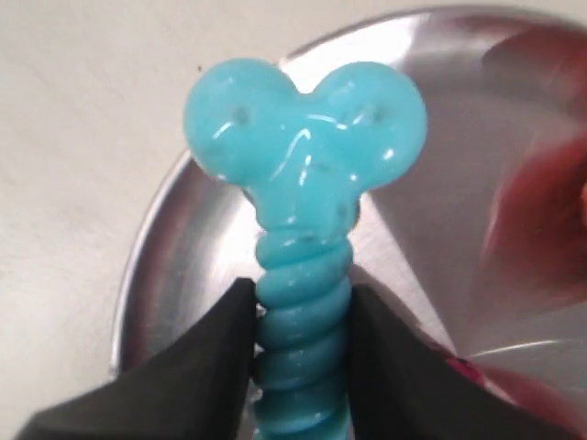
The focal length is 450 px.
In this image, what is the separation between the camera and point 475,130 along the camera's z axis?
7.09 inches

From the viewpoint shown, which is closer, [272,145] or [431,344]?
[272,145]

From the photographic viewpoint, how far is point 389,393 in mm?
74

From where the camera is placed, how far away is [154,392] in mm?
64

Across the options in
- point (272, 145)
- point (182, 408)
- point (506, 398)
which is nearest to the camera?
point (182, 408)

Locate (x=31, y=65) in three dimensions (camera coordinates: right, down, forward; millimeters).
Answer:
(-102, -53, 179)

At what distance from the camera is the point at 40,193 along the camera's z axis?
7.01 inches

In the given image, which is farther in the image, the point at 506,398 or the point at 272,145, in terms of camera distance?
the point at 506,398

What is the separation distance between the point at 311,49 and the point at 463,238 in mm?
95

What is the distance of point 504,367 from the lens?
0.176 meters

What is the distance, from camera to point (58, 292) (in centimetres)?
17.7

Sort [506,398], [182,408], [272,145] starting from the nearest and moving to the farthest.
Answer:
1. [182,408]
2. [272,145]
3. [506,398]

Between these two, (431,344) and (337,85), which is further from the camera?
(431,344)

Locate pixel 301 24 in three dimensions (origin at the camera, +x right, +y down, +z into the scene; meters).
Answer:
(0.004, -0.071, 0.181)

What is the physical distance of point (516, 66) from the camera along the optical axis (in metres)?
0.172

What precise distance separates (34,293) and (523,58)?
207 millimetres

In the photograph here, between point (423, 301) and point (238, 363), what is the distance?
0.108 metres

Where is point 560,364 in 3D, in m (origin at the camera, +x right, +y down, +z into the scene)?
(0.104, 0.063, 0.176)

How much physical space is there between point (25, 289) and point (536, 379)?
20.0 centimetres

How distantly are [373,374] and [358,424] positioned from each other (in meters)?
0.020

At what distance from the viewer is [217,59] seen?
0.180m

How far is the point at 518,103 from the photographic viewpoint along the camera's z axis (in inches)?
7.01

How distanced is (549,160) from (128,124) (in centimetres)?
16.7
